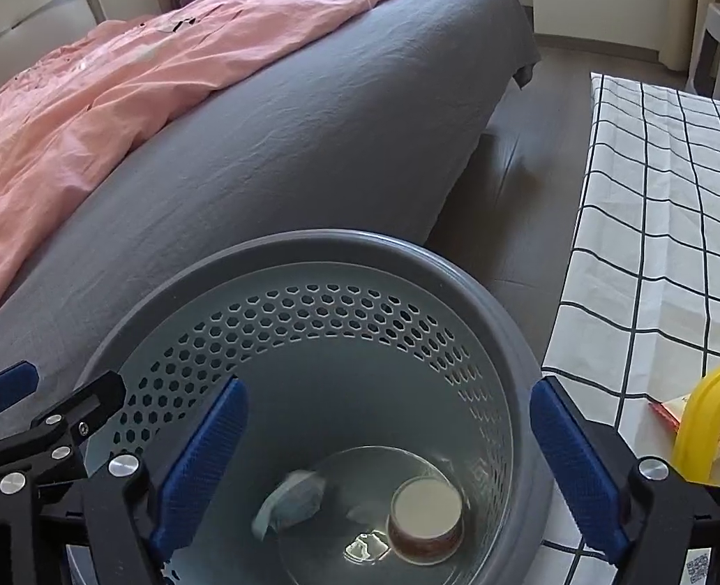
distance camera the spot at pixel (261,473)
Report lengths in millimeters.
375 mm

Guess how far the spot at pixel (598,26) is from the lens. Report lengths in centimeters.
136.1 cm

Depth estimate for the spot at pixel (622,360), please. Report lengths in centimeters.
18.3 cm

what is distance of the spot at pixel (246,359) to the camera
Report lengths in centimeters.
32.1 cm

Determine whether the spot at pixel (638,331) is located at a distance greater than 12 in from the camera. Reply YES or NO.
NO

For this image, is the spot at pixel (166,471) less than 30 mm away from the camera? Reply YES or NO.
NO

